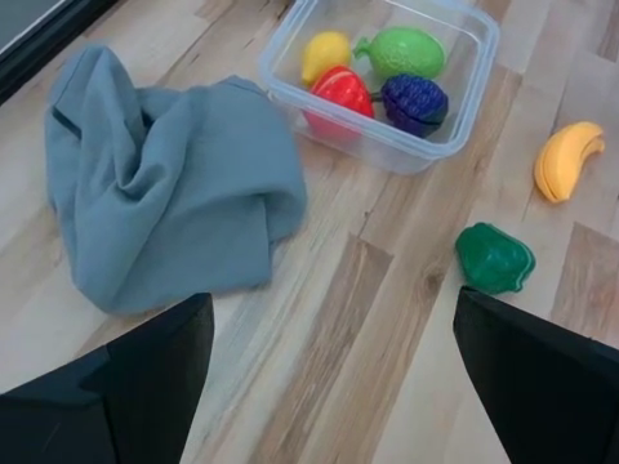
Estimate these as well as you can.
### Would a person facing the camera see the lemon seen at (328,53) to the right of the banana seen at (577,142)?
Yes.

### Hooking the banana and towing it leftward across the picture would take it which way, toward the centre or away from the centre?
Toward the centre.

